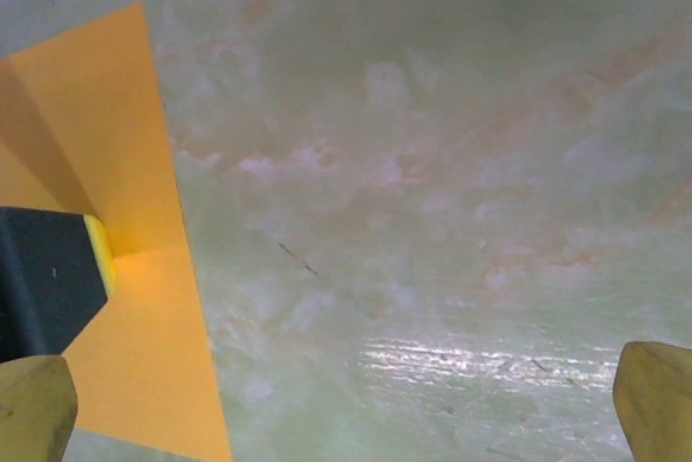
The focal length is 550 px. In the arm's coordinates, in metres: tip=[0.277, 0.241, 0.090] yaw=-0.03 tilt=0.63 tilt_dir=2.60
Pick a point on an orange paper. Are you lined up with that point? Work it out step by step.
Orange paper: pixel (55, 127)
Where the gripper would land, going straight down: (485, 255)
Gap right in the image: about -0.204 m
Gap up in the image: about 0.034 m
Image right, in the arm's axes = (cos(yaw), sin(yaw)) = (cos(-0.03), sin(-0.03)) = (1.000, -0.030)
Image up, in the arm's axes = (-sin(yaw), cos(yaw)) = (0.030, 1.000)
Move = gap right * image right + gap up * image up = -0.204 * (1.000, -0.030) + 0.034 * (0.030, 1.000) = (-0.203, 0.040) m
New position = tip + move = (0.277, 0.241) + (-0.203, 0.040) = (0.074, 0.281) m
Distance to move = sqrt((-0.203)^2 + 0.040^2) = 0.207 m
Lined up (within 0.02 m)? 0.207 >= 0.02, so no
